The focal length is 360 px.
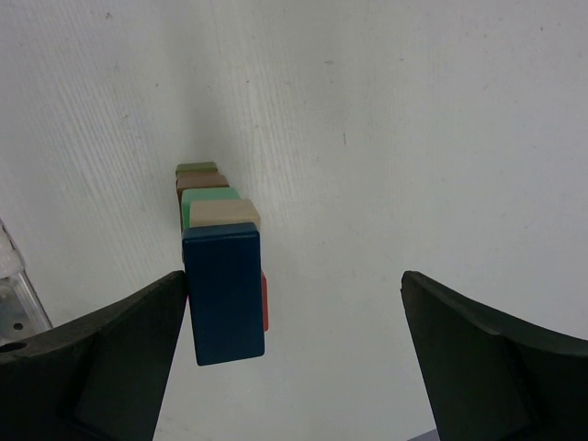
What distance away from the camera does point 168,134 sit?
272 mm

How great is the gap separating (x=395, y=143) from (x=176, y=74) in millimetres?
191

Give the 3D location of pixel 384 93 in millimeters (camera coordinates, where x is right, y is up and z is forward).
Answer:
(71, 114, 308)

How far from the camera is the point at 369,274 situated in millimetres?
364

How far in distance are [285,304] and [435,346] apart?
24.3 cm

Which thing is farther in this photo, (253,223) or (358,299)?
(358,299)

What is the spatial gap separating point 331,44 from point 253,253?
8.39 inches

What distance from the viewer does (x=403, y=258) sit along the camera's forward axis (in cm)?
36.9

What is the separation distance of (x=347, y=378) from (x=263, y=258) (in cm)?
17.9

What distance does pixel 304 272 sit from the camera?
13.47 inches

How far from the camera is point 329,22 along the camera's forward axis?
277 mm

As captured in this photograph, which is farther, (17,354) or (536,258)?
(536,258)

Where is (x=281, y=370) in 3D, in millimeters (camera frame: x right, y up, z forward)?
(-20, -148, 370)

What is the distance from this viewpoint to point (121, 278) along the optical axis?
0.29m

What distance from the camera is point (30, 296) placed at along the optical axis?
0.905ft

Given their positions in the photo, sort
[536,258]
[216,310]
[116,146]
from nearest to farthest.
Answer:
[216,310], [116,146], [536,258]

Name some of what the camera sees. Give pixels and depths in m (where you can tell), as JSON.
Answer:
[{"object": "cream block", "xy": [225, 214], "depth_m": 0.159}, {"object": "red block", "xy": [265, 301]}, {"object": "blue block", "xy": [222, 294], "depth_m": 0.144}, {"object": "olive block", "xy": [195, 167], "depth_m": 0.272}, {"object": "green block", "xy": [207, 193], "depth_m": 0.193}]

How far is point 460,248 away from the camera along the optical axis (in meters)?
0.39
